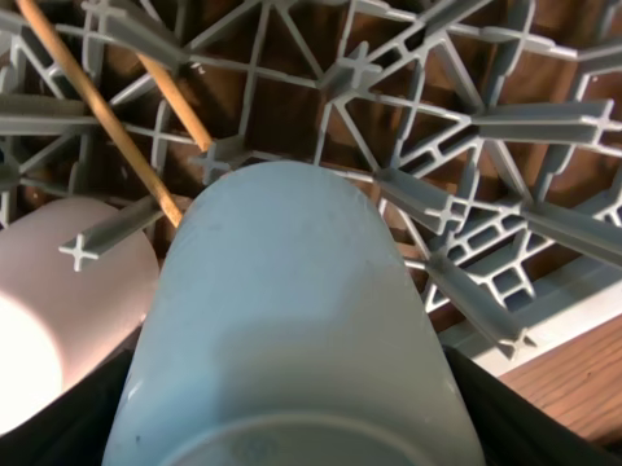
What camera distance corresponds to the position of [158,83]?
184mm

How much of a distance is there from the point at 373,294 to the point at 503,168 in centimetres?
16.4

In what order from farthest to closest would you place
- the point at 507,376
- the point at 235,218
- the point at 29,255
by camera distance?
the point at 507,376 → the point at 29,255 → the point at 235,218

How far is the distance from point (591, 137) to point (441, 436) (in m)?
0.109

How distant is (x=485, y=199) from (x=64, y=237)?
0.645 feet

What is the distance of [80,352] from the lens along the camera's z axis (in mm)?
136

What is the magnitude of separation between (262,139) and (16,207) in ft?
0.445

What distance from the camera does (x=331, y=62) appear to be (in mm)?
198

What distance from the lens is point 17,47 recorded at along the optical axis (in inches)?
7.17

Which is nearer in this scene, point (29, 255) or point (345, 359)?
point (345, 359)

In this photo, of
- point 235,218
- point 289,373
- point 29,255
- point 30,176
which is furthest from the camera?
point 30,176

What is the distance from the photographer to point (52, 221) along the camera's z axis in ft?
0.529

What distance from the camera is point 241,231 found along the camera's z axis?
8.5cm

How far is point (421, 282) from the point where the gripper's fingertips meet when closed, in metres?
0.152

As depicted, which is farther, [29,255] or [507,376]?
[507,376]

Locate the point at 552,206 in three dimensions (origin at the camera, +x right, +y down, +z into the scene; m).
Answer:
(0.110, -0.012, 0.201)

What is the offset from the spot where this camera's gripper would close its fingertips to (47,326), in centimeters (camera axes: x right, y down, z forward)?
(-7.4, -0.5, 2.9)

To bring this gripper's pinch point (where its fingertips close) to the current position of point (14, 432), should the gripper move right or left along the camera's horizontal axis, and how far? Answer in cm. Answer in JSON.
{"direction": "left", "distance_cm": 3.4}

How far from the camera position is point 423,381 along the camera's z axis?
0.067m

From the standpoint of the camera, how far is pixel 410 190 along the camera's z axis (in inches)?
6.23

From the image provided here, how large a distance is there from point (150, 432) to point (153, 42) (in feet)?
0.446

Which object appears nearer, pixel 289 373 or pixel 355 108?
pixel 289 373

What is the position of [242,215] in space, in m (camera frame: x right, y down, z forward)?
(-0.015, -0.004, 0.091)

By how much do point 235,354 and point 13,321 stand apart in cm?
9.7

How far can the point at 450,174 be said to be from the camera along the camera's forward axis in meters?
0.216

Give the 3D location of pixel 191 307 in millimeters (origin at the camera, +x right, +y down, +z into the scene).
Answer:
(-21, 13, 72)

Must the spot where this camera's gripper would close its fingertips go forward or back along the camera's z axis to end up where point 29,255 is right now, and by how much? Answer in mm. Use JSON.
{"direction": "forward", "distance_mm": 41}
